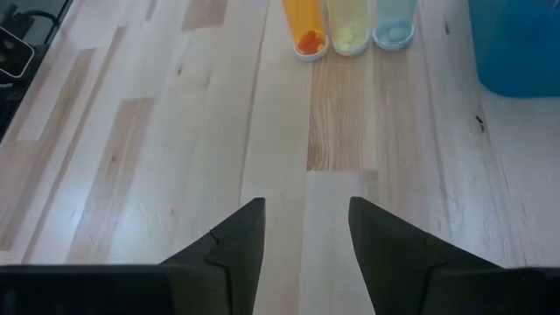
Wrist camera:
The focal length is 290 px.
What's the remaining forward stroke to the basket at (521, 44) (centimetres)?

4.5

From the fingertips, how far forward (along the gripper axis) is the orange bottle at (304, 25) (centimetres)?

12.0

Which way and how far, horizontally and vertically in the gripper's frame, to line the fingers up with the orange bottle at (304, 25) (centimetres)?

right 0.5 and up 7.3

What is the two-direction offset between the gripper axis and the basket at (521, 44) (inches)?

right 3.9 and up 2.4

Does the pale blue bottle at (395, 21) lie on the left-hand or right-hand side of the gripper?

right

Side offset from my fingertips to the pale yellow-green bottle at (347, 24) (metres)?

right 0.034

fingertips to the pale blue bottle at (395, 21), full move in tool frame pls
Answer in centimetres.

right 6.4, up 7.6 and forward 11.3

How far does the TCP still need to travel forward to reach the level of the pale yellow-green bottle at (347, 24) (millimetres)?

118

